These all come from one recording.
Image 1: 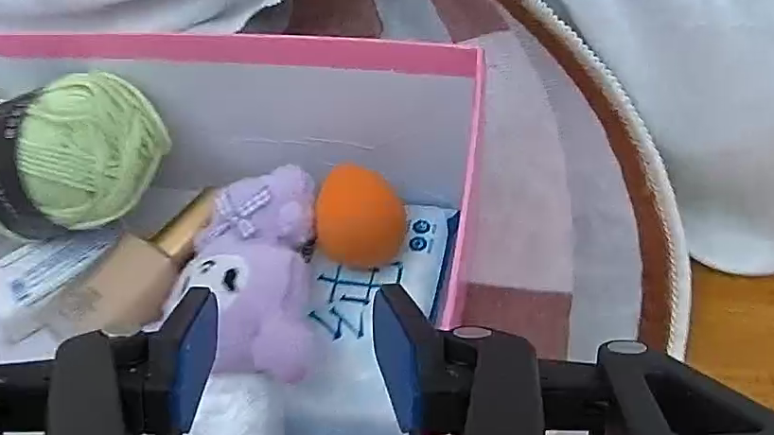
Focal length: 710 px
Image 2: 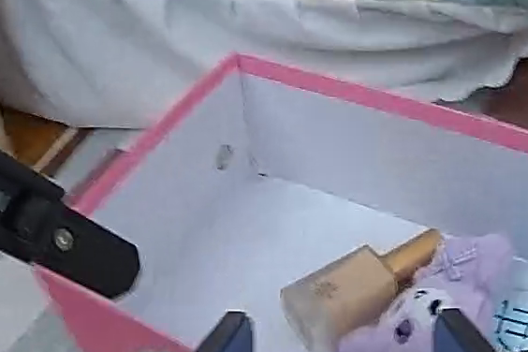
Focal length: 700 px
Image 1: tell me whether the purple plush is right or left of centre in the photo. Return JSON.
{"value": "left"}

